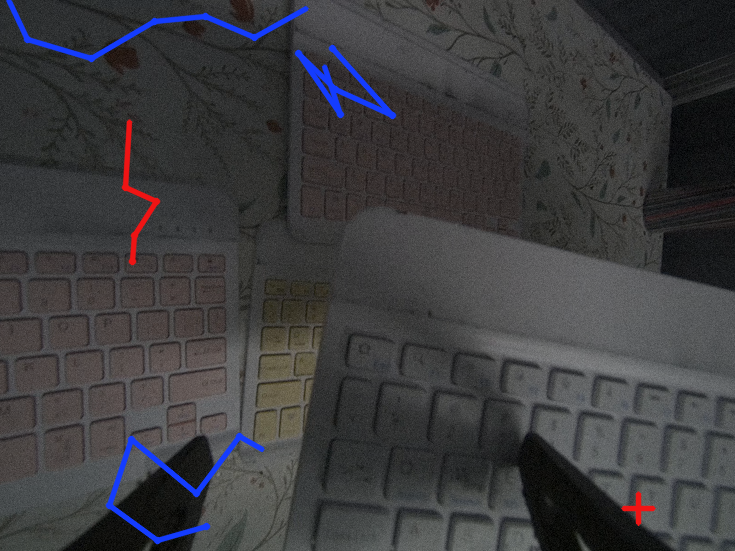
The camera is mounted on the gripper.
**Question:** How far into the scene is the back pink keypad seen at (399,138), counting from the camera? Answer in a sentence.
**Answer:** Measured from the camera, the back pink keypad seen at (399,138) is 24.5 centimetres away.

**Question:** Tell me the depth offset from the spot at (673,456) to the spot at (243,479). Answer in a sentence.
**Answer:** Along the depth axis, the spot at (243,479) lies beyond the spot at (673,456) by 9.1 centimetres.

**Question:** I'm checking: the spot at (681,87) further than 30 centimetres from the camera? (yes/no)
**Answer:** Yes.

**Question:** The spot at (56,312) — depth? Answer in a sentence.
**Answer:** The range from the camera to the spot at (56,312) is 14.8 centimetres.

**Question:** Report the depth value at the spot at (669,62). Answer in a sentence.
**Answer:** The z-distance from the camera to the spot at (669,62) is 53.6 centimetres.

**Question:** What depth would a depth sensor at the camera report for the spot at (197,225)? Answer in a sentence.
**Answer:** The spot at (197,225) appears at a camera distance of 17.8 centimetres.

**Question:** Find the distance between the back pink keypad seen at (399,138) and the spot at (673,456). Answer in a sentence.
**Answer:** The Euclidean distance from the back pink keypad seen at (399,138) to the spot at (673,456) measures 22.5 centimetres.

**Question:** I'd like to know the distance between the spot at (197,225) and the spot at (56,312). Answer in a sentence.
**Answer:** The spot at (197,225) and the spot at (56,312) are 7.5 centimetres apart.

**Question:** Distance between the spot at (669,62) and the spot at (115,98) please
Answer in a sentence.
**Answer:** The distance from the spot at (669,62) to the spot at (115,98) is 79.3 centimetres.

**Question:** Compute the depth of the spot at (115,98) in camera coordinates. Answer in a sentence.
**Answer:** In this image, the depth of the spot at (115,98) is roughly 15.7 centimetres.

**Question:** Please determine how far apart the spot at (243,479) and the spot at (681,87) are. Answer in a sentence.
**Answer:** The spot at (243,479) and the spot at (681,87) sit about 86.5 centimetres from each other.

